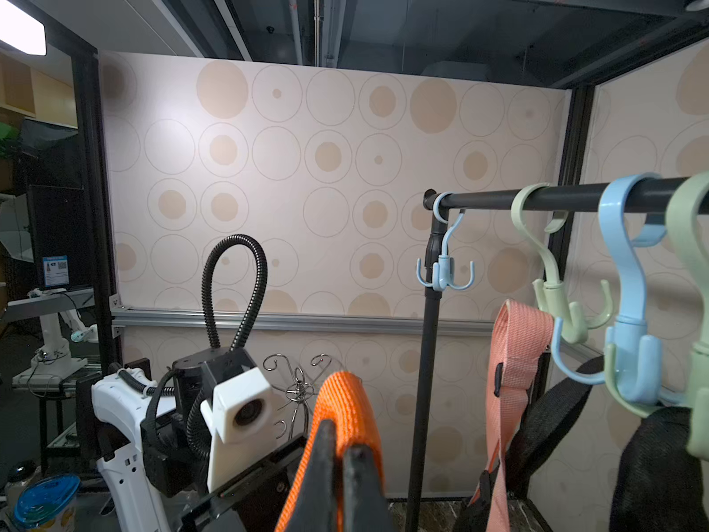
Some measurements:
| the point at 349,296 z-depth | 705 mm |
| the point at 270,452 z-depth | 224 mm |
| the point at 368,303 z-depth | 714 mm |
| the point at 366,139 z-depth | 645 mm |
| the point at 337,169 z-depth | 650 mm |
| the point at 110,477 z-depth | 410 mm |
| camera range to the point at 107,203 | 604 mm |
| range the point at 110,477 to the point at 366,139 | 697 mm |
